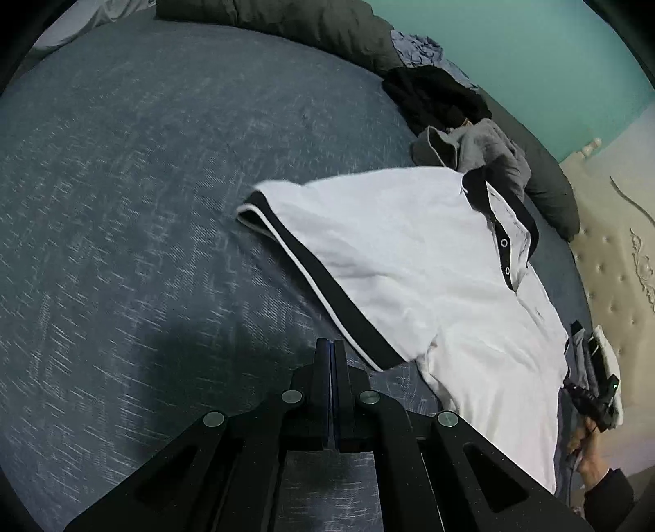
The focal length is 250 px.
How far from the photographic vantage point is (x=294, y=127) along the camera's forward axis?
22.7 cm

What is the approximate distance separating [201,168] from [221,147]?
0.105 ft

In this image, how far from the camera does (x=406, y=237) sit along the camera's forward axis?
21.8 cm

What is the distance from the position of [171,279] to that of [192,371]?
0.053 m

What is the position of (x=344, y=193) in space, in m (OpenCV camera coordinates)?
(0.011, -0.069, 0.205)

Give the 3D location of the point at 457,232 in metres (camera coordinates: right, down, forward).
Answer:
(0.148, -0.050, 0.264)

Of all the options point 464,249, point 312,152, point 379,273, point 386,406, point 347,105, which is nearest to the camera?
point 386,406

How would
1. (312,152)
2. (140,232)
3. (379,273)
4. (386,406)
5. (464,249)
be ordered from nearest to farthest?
(386,406)
(140,232)
(379,273)
(312,152)
(464,249)

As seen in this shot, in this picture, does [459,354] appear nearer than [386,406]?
No

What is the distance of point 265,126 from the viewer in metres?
0.210

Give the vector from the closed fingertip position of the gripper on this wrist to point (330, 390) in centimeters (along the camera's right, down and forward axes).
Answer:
(0.0, 0.8, -4.5)

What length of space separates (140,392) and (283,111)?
28.4 centimetres

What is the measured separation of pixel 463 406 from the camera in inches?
6.79

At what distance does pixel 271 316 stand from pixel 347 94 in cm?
36.7

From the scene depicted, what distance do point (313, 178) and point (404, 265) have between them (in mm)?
107

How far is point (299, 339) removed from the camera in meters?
0.147

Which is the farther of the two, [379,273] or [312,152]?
[312,152]

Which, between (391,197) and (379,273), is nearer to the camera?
(379,273)

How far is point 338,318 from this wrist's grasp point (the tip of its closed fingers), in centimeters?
2.8

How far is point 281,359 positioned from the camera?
0.136 m

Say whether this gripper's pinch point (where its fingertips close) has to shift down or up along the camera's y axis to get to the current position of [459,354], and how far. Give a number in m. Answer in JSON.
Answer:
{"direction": "down", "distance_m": 0.034}

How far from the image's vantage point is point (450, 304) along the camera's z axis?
0.208 metres

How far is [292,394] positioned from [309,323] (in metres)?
0.078

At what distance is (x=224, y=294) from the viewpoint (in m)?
0.136

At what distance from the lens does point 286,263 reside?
16.3 cm

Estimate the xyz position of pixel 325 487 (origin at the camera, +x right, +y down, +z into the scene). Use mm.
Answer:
(-3, 131, 114)

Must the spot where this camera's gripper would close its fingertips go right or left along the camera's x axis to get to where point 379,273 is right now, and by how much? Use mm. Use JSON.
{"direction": "right", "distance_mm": 33}
